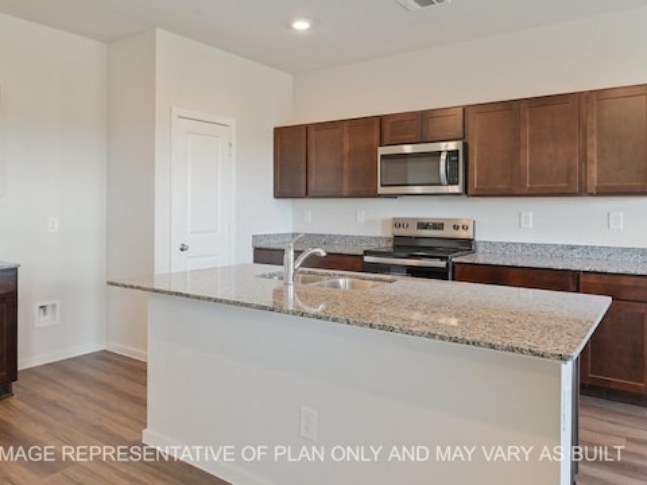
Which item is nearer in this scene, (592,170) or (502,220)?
(592,170)

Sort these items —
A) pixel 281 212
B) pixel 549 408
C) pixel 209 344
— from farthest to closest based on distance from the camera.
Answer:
pixel 281 212 → pixel 209 344 → pixel 549 408

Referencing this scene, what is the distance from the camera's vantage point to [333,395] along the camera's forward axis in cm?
208

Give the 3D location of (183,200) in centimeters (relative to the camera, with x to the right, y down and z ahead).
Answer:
(-115, -35, 438)

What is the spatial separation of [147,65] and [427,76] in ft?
7.71

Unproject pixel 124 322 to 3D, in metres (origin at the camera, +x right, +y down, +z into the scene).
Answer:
(-1.66, 0.67, 4.42)

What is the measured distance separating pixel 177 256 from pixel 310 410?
8.26 feet

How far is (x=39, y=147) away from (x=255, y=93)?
1.96m

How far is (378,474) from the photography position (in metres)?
1.98

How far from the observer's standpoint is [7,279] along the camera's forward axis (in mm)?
3345

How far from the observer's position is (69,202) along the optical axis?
14.0 feet

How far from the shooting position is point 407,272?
415 centimetres

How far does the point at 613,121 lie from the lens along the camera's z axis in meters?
3.54

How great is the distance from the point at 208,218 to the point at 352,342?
2890 mm

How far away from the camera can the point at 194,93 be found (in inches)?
174

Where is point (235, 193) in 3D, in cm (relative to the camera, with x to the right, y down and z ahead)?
(-81, -45, 488)

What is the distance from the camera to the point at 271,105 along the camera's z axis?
528 centimetres

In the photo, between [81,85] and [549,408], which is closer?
[549,408]

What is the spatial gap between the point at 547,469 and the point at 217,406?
1439mm

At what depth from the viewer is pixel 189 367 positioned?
8.45 feet

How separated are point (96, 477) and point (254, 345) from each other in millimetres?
969

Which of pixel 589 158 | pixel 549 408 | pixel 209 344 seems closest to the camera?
pixel 549 408
